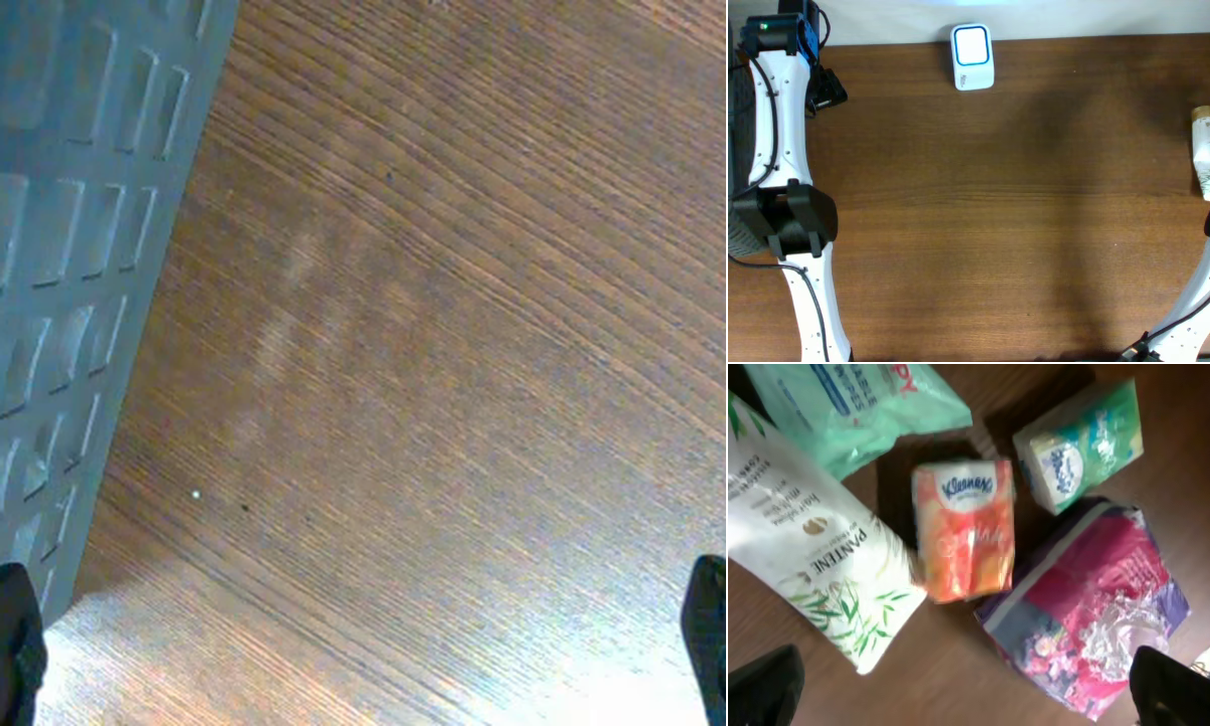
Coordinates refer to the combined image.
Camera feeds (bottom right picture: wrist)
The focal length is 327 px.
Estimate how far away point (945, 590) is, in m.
0.182
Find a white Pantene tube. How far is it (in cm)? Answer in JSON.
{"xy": [776, 536], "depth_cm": 14.3}
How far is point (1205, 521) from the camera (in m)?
0.304
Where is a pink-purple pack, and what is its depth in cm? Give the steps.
Location: (1086, 610)
Opposite edges: (1027, 676), (1153, 544)
Size in pixels = √((1153 - 1027)² + (676 - 544)²) = 182 px
Actual size ≈ 11.4 cm
Distance = focal length × actual size / size in pixels = 327 × 11.4 / 182 = 20.5 cm
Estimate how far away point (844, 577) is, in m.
0.158
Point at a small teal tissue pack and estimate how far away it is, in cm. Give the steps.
Location: (1078, 446)
Opposite edges: (1027, 479), (1137, 407)
Size in pixels = √((1137 - 1027)² + (479 - 407)²) = 131 px
Actual size ≈ 7.6 cm
Distance = focal length × actual size / size in pixels = 327 × 7.6 / 131 = 19.0 cm
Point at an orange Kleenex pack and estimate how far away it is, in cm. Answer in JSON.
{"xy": [965, 529], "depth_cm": 17.6}
